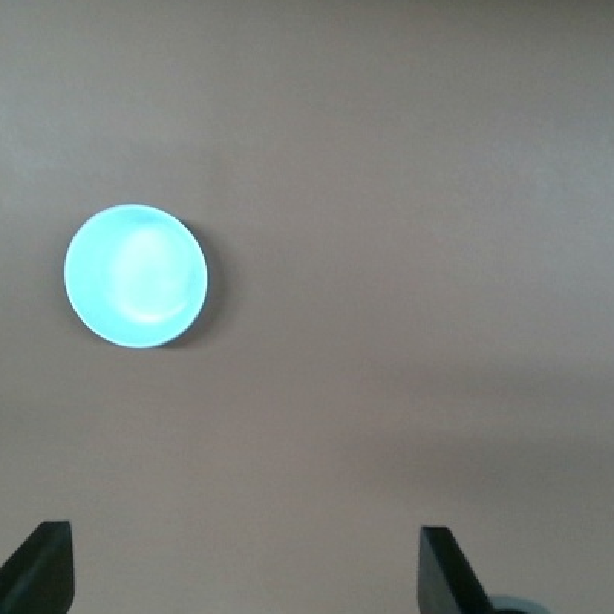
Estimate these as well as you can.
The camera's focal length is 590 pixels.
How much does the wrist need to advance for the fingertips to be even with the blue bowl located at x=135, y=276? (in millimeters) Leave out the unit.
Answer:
384
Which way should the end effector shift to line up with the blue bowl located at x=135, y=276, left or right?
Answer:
left
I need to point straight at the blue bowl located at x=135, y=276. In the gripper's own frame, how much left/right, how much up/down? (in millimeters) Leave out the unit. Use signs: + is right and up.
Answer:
(-126, 59)
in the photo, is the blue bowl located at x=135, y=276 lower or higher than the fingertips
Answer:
higher
